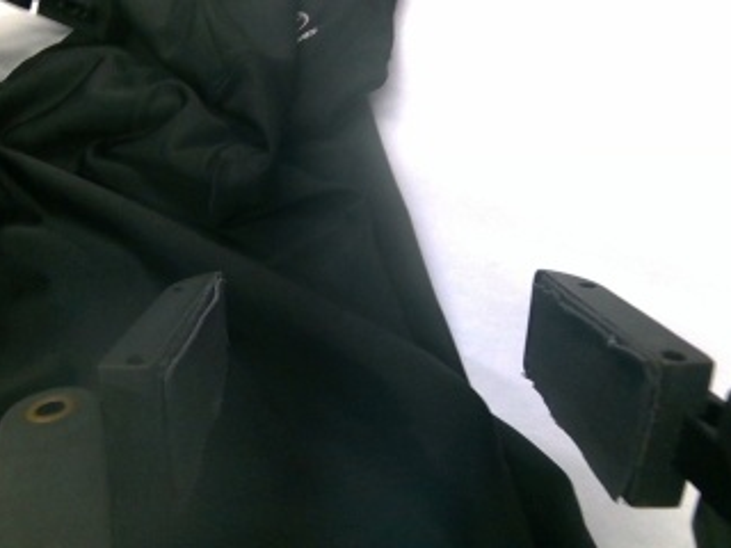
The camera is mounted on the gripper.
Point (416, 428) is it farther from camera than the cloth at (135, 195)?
No
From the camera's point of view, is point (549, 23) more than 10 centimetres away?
Yes
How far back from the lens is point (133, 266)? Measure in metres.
0.172 metres
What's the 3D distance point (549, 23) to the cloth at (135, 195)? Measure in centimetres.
20.0 centimetres
